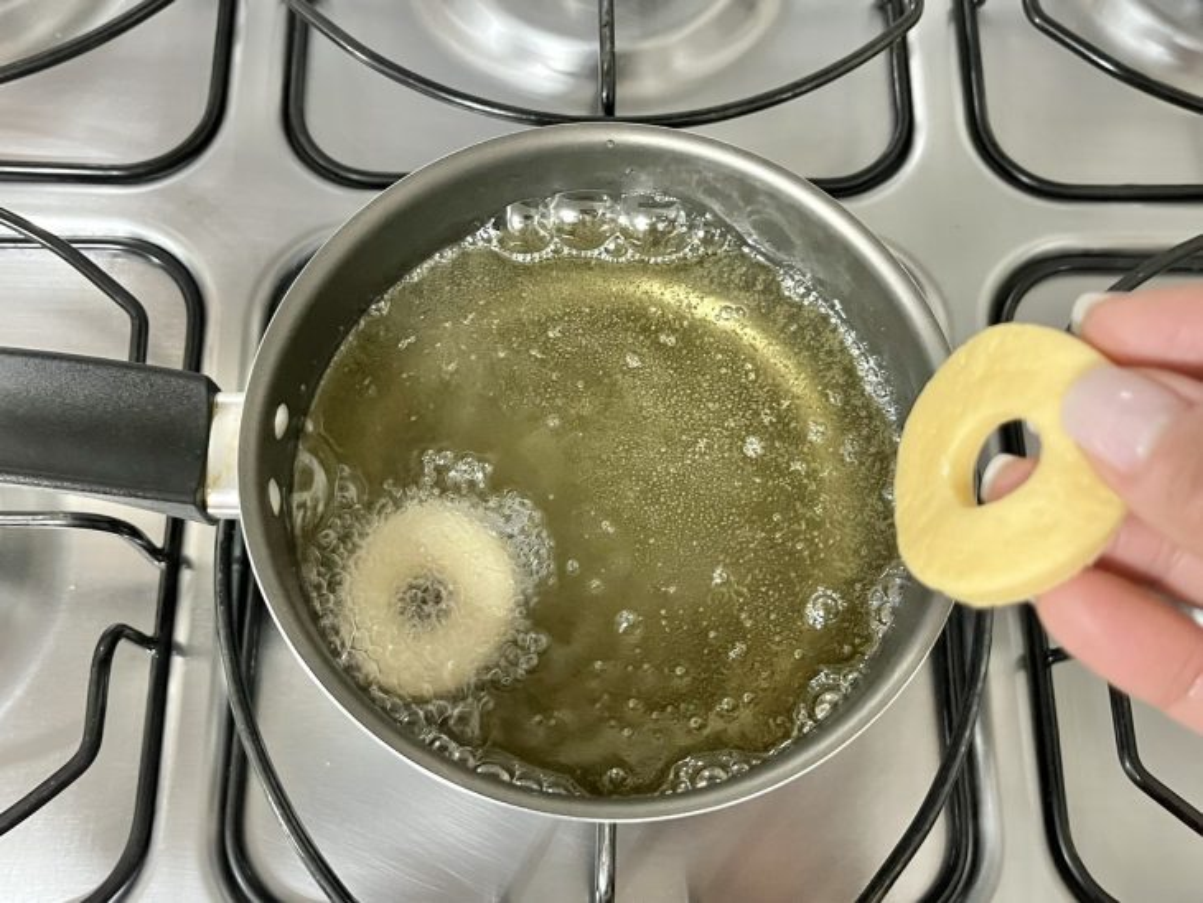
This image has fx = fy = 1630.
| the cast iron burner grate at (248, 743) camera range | 0.428 metres |
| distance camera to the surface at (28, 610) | 0.464 metres |
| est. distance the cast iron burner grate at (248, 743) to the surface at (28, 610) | 0.085 metres |
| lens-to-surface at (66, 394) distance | 0.405 metres |
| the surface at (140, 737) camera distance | 0.452 metres |
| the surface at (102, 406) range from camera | 0.407 metres |
